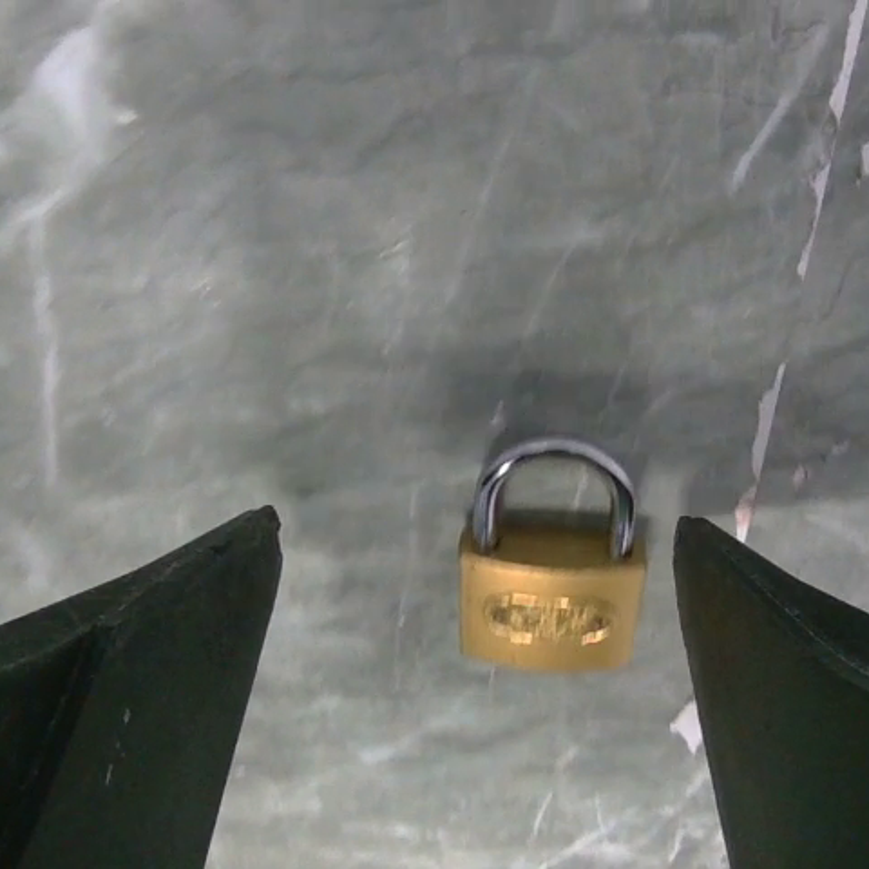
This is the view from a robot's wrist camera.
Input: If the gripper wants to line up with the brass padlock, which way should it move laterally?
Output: right
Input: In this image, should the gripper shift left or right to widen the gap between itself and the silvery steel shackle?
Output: left
